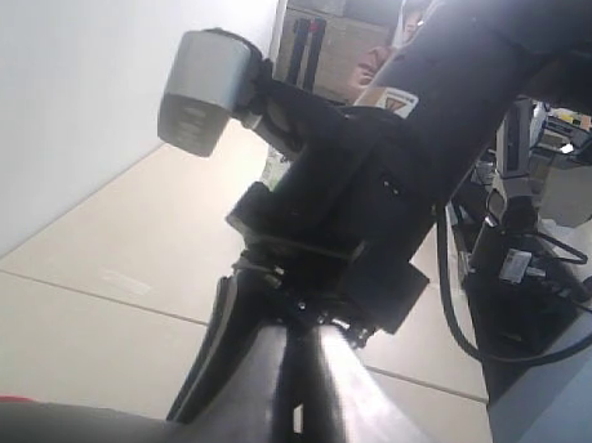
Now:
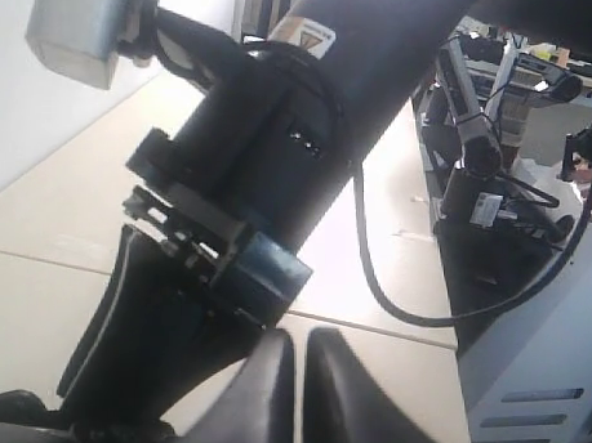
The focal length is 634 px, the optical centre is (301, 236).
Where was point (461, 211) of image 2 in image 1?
[490, 266]
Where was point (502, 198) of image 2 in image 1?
[530, 256]
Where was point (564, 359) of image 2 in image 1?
[589, 421]
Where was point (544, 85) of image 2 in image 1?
[570, 148]
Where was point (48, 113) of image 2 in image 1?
[96, 155]
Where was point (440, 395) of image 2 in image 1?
out of view
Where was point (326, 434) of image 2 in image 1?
on the gripper
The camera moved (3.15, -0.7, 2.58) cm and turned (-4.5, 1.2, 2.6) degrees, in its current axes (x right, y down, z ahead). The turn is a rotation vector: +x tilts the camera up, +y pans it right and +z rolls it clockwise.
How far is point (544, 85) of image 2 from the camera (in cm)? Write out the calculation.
Match in image 1: (570, 148)
Lens distortion: small
Corrected for the turn = (570, 148) rotated by (4.5, -1.2, -2.6) degrees = (553, 86)
Shift in x = 553 - 544 = 9 px, too small to triangulate
Depth by eye ≈ 147.0 cm
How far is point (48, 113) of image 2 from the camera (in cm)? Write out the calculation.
Match in image 1: (96, 155)
Lens distortion: small
Corrected for the turn = (96, 155) rotated by (4.5, -1.2, -2.6) degrees = (74, 113)
Shift in x = 74 - 48 = 26 px
Pixels from centre = 74 - 301 = -227 px
Depth = (focal length · move right - pixels from centre · move ahead) / shift = (634 · 3.15 - (-227) · 2.58) / 26 = (1997.1 - (-585.66)) / 26 = 2582.76 / 26 = 99.3 cm
